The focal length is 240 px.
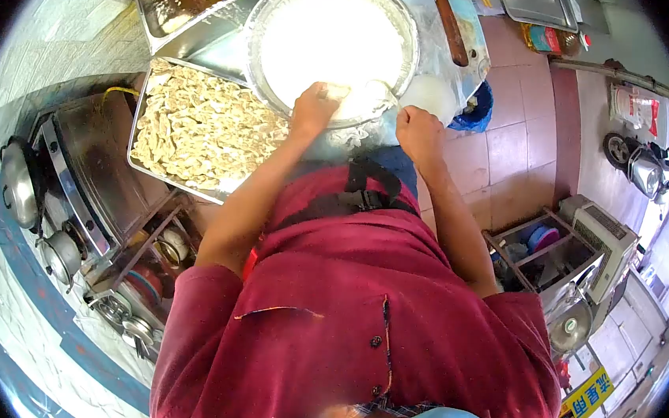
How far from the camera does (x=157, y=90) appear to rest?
1.547 ft

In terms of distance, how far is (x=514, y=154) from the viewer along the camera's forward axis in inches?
54.83

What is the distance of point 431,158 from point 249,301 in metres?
0.35

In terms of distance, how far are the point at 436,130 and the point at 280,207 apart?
301 millimetres

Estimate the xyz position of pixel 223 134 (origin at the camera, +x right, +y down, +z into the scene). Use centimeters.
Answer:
(-28.8, -19.7, 56.7)

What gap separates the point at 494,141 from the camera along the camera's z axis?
1.34 m

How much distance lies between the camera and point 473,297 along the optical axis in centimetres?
23.5

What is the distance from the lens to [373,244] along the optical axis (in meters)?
0.30

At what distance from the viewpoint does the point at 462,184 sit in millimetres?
1478

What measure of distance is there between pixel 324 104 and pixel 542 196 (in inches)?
86.07

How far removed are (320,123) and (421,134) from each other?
0.599 feet

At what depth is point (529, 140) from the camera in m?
1.35

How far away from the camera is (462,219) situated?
38.1 centimetres

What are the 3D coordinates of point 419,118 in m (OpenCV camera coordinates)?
(0.145, -0.157, 0.379)

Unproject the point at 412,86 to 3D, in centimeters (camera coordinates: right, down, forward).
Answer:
(20.7, -32.7, 56.5)

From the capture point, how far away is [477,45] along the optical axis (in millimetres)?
505

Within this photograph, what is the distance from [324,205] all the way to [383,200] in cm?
8.9
